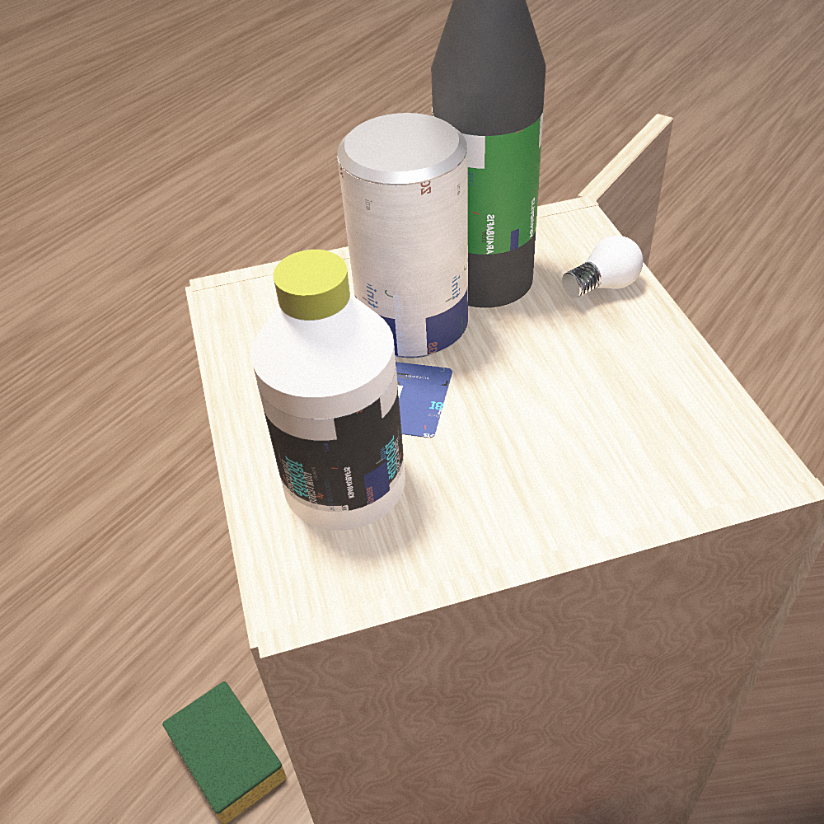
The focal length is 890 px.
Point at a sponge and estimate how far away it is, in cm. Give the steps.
Location: (224, 751)
Edges: (190, 703), (256, 800)
Span in pixels = sqrt((256 - 190)**2 + (800 - 703)**2) = 117 px
Physical span ~ 11.4 cm
Distance = focal length * physical span / span in pixels = 890 * 11.4 / 117 = 86.7 cm
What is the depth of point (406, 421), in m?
0.480
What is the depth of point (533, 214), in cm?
51.4
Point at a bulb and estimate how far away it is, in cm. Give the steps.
Location: (606, 267)
Edges: (577, 297), (636, 244)
Span in pixels = sqrt((636 - 577)**2 + (297 - 244)**2) = 79 px
Physical span ~ 4.8 cm
Distance = focal length * physical span / span in pixels = 890 * 4.8 / 79 = 54.1 cm
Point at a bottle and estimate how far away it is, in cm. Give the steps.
Location: (330, 396)
Edges: (262, 405), (396, 373)
Span in pixels = sqrt((396 - 262)**2 + (405 - 373)**2) = 138 px
Physical span ~ 6.0 cm
Distance = focal length * physical span / span in pixels = 890 * 6.0 / 138 = 38.7 cm
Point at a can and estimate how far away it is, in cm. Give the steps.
Location: (409, 227)
Edges: (401, 113), (404, 357)
Span in pixels = sqrt((404 - 401)**2 + (357 - 113)**2) = 244 px
Physical span ~ 13.2 cm
Distance = focal length * physical span / span in pixels = 890 * 13.2 / 244 = 48.1 cm
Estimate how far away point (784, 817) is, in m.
0.746
